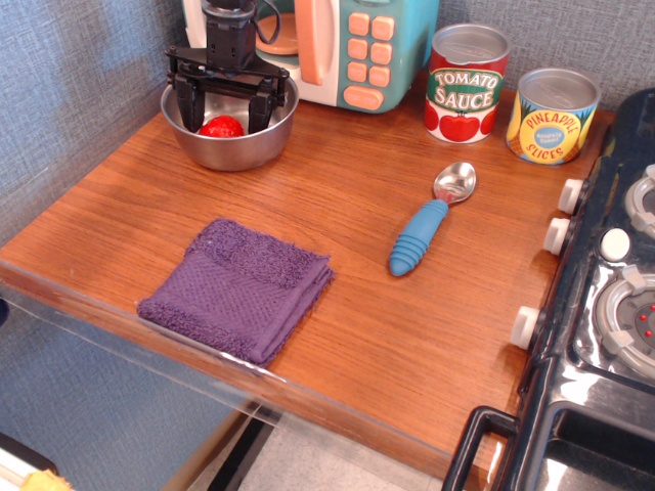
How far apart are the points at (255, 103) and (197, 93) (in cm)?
5.7
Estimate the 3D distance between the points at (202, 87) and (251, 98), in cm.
4.7
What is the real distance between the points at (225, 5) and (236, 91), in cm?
7.3
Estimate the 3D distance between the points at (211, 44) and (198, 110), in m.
0.071
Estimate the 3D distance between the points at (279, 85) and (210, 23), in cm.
7.2
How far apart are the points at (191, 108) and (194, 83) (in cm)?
2.1
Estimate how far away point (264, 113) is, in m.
0.514
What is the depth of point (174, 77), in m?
0.520
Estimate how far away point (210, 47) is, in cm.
49.0
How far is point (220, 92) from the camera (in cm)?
52.1
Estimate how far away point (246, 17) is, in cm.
47.0
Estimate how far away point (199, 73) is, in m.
0.525
